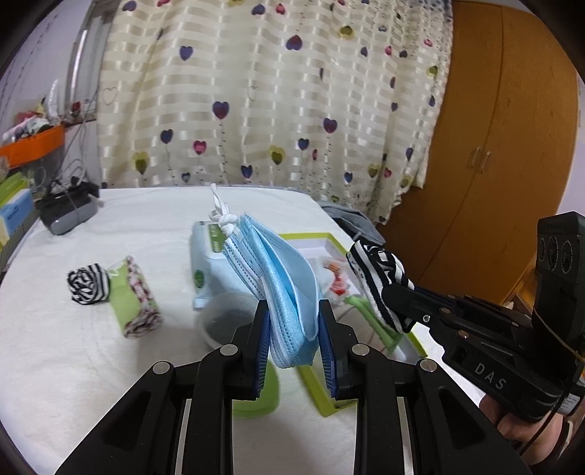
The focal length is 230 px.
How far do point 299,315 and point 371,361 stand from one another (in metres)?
0.045

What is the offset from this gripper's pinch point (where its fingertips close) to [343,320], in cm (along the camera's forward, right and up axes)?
(10.4, 5.7, -4.5)

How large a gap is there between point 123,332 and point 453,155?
117.3cm

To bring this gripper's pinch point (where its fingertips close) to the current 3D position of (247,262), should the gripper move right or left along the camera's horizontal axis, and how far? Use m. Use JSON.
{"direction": "left", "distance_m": 0.024}

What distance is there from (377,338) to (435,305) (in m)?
0.121

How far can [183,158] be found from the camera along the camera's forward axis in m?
0.615

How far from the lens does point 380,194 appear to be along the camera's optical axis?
101.8 cm

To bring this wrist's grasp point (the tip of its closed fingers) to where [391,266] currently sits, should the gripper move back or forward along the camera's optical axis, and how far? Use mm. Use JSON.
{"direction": "forward", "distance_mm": 22}

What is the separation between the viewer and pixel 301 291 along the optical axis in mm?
116

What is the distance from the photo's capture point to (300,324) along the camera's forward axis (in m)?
0.106

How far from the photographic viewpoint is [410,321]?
0.135 metres

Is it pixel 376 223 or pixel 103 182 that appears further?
pixel 376 223

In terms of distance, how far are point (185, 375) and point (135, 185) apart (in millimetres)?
701

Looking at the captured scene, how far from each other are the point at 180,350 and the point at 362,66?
1002 mm

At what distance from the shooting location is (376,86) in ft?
2.256

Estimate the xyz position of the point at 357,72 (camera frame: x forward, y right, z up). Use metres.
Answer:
(0.650, 0.251, 0.678)

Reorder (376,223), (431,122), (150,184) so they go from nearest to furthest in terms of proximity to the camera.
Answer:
(150,184) < (431,122) < (376,223)

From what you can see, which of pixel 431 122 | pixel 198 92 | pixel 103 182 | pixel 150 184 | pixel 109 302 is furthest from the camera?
pixel 431 122

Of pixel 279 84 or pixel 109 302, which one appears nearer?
pixel 109 302

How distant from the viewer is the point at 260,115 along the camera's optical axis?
0.638 metres

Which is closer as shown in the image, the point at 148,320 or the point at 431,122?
the point at 148,320

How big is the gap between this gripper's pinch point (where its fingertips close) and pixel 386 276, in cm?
7.1

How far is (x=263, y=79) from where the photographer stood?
0.553m

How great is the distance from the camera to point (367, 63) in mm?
620

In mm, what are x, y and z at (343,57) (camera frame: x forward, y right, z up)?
(611, 196, 725)

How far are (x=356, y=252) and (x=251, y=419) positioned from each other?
185mm

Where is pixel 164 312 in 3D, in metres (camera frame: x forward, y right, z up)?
(0.242, -0.159, -0.081)
